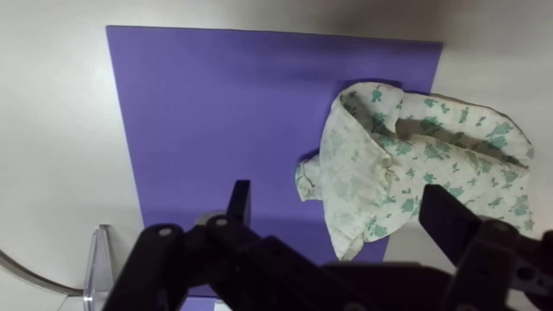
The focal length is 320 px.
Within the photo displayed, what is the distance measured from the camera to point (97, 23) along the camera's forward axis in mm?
231

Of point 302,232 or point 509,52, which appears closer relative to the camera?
point 509,52

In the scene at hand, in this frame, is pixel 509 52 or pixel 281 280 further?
pixel 509 52

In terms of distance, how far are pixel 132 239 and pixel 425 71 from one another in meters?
0.322

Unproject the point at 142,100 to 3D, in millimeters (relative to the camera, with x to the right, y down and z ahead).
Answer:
(-111, -46, 261)

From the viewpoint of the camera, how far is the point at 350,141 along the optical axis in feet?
0.807

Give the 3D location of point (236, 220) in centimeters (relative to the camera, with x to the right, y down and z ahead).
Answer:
(-1.6, 2.4, 11.9)

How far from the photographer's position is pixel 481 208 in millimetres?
315

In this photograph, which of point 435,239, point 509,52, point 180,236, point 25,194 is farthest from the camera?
point 25,194

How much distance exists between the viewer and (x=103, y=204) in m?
0.308

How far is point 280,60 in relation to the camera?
0.250 m

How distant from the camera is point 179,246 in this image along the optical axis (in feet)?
0.340

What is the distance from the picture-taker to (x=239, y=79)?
0.256 metres

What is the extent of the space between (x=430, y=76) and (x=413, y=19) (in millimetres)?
49

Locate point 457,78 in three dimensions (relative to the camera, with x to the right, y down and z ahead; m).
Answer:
(0.150, -0.066, 0.265)

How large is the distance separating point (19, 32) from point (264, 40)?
0.179 meters

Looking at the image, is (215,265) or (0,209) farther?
(0,209)

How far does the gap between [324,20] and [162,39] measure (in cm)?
12.3

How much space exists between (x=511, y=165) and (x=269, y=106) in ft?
0.736

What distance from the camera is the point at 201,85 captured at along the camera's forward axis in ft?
0.843

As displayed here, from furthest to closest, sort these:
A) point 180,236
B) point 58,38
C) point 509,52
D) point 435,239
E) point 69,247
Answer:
point 69,247 > point 509,52 > point 58,38 > point 435,239 > point 180,236

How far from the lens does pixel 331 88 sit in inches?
10.35

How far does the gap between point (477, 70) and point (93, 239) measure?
0.383 m
